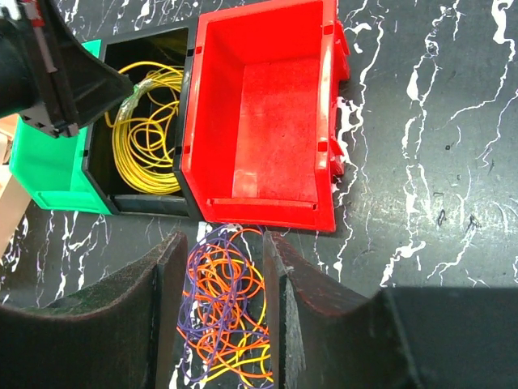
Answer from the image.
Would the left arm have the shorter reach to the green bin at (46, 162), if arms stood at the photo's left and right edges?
yes

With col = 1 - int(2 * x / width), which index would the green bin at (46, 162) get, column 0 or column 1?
column 1

